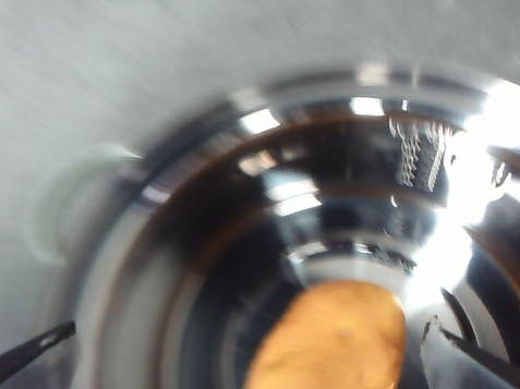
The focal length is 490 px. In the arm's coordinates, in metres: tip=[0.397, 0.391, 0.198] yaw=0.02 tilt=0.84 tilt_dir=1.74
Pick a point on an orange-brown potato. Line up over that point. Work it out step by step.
Orange-brown potato: at (323, 378)
Where the gripper would land: (279, 384)
Gap right in the image ≈ 0.018 m
Gap up in the image ≈ 0.001 m
Image right, in the arm's axes = (cos(yaw), sin(yaw)) = (cos(0.02), sin(0.02)) = (1.000, 0.020)
Image up, in the arm's axes = (-sin(yaw), cos(yaw)) = (-0.020, 1.000)
Move = gap right × image right + gap up × image up = 0.018 × (1.000, 0.020) + 0.001 × (-0.020, 1.000) = (0.018, 0.001) m
Goal = tip + move = (0.397, 0.391) + (0.018, 0.001) = (0.415, 0.392) m
Length of the move = √(0.018² + 0.001²) = 0.018 m
Lined up to begin with (within 0.02 m)? 0.018 < 0.02, so yes
